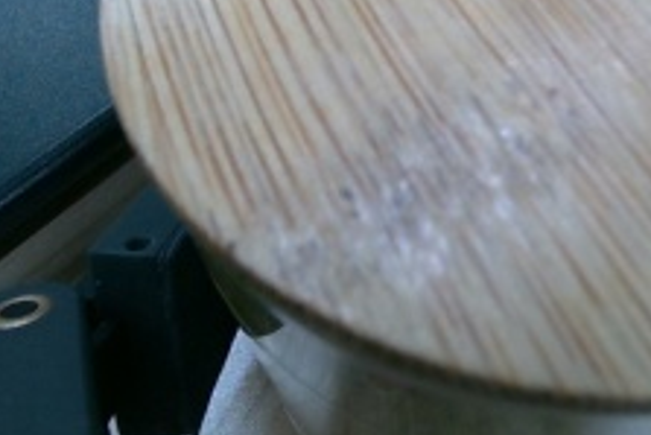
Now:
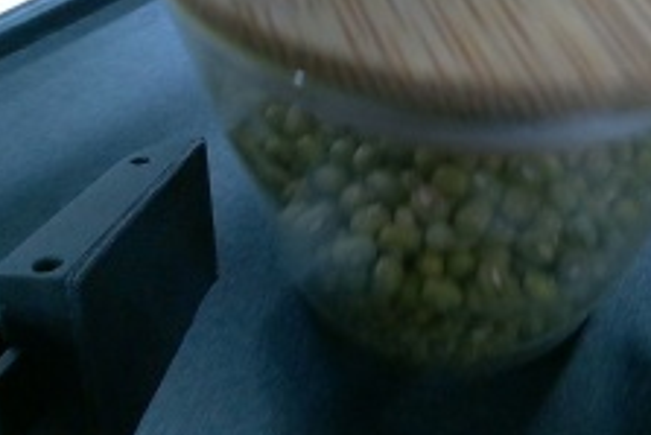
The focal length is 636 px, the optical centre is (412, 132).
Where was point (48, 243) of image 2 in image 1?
on the gripper
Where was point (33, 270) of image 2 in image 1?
on the gripper
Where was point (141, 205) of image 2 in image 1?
on the gripper
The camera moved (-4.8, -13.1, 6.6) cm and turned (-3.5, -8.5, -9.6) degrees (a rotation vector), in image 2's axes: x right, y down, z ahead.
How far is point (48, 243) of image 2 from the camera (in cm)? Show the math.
In image 1: it moves with the camera, so can't triangulate
Depth by eye ≈ 6.5 cm
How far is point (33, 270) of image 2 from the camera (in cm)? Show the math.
In image 1: it moves with the camera, so can't triangulate
Depth by eye ≈ 6.1 cm
